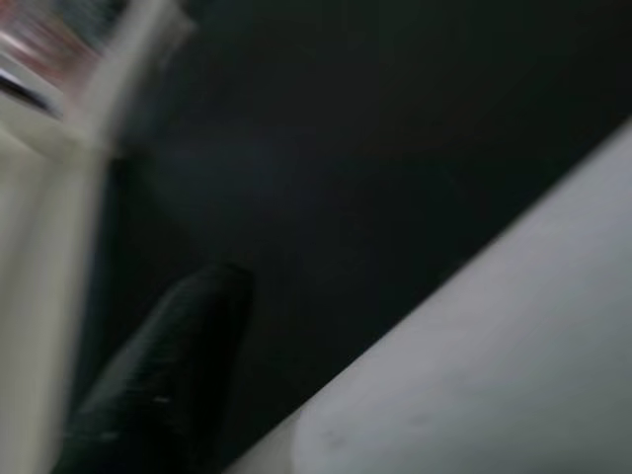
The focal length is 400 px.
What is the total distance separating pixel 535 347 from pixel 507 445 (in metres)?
0.025

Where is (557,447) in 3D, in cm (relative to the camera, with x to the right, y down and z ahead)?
(5.5, 4.8, 9.0)

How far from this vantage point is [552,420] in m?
0.095

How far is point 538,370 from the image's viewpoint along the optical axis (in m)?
0.100

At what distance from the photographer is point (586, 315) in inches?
3.89

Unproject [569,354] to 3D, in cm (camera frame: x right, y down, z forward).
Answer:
(6.2, 3.0, 9.8)

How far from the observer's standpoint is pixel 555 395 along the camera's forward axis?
0.097 m

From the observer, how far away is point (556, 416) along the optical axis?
95 mm

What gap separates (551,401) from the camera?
0.317 feet

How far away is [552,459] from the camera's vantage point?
0.088 metres

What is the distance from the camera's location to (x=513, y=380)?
0.333ft

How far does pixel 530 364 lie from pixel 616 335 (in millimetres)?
20

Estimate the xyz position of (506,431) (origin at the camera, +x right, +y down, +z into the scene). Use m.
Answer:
(0.046, 0.048, 0.097)

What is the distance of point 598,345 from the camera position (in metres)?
0.095
